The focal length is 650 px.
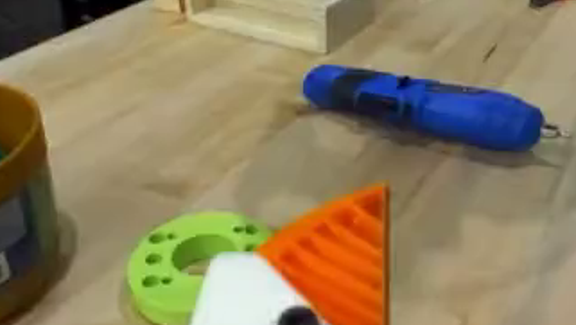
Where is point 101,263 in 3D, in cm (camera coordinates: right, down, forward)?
(-11.5, 6.3, 42.8)

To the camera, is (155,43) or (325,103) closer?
(325,103)

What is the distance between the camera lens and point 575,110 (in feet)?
1.855

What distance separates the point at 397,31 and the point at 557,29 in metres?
0.187

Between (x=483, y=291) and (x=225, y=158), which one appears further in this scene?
(x=225, y=158)

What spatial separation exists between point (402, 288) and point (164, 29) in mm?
469

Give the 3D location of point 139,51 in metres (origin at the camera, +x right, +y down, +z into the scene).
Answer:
(-0.150, -0.114, 0.700)

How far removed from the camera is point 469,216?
44.7cm

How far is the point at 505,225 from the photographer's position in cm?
43.6

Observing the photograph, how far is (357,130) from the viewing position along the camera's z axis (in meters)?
0.550

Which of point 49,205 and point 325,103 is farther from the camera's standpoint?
point 325,103

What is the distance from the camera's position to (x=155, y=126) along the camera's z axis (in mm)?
569

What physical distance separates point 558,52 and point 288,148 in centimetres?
33.7

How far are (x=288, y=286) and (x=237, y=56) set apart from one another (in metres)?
0.552

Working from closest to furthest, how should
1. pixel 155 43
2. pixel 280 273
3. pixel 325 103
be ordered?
pixel 280 273, pixel 325 103, pixel 155 43

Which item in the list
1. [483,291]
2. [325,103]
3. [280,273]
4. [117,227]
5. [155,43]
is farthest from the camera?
[155,43]

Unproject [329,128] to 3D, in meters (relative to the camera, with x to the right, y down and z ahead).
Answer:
(0.036, -0.029, 0.555)

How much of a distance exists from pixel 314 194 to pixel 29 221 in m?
0.188

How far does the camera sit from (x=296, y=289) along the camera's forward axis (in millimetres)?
154

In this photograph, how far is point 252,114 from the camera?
0.581 metres

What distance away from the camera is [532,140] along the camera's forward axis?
0.487 metres

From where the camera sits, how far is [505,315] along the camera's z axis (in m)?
0.369
